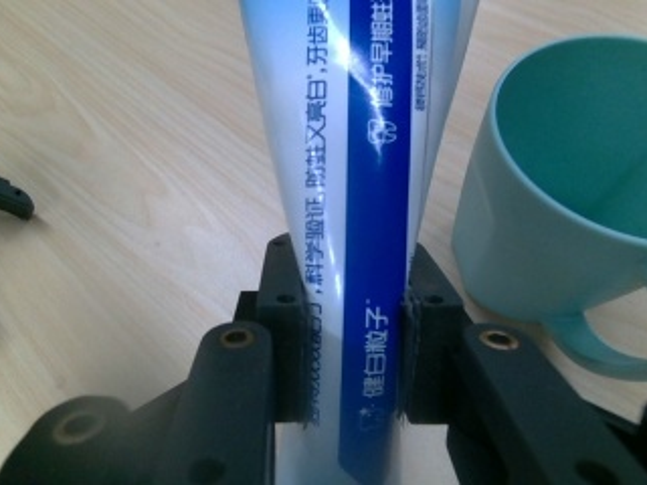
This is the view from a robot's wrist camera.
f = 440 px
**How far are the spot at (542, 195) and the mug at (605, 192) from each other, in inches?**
About 3.6 in

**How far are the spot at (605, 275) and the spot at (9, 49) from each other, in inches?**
About 16.9 in

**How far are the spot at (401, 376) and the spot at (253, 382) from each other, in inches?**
About 1.4 in

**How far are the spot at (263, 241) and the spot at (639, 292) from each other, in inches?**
About 7.6 in

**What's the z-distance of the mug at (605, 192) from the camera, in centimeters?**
About 20.2 cm

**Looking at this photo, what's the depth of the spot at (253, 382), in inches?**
About 2.4 in

